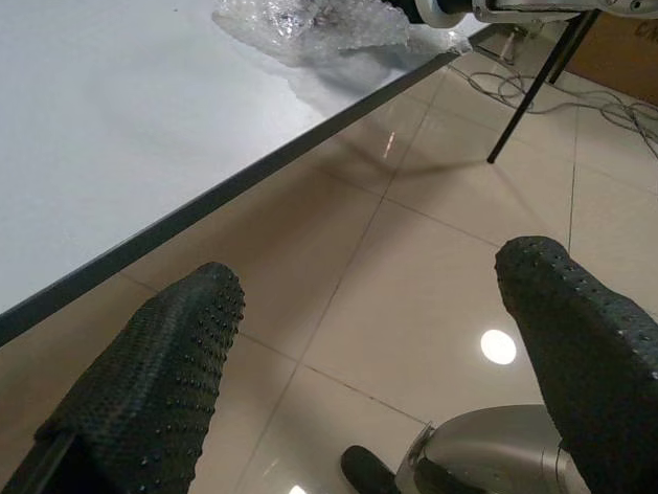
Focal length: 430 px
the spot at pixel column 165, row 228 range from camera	0.193 meters
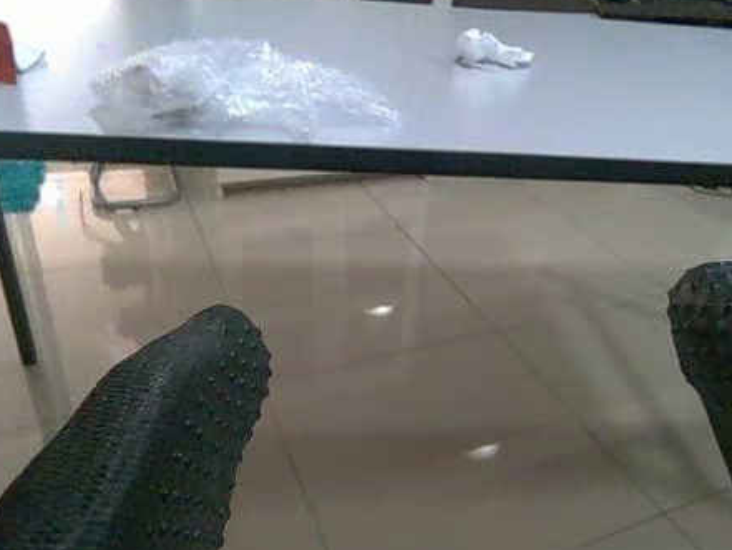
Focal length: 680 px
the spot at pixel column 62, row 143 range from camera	0.459 meters
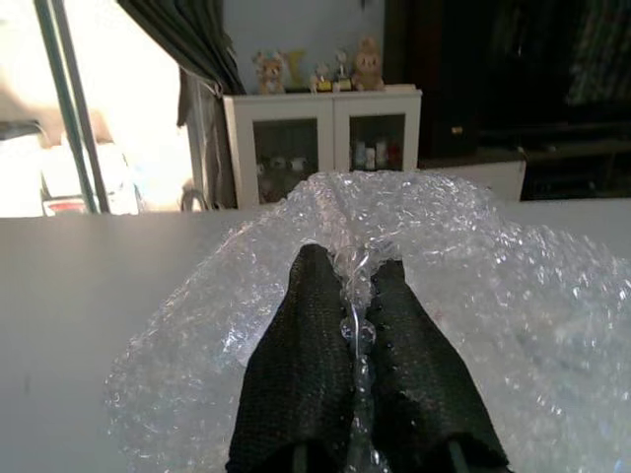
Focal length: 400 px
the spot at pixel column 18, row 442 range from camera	0.254 meters
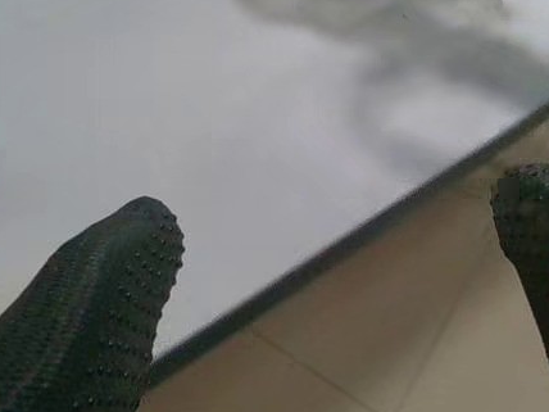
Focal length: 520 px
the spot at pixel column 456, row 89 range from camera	0.243 meters
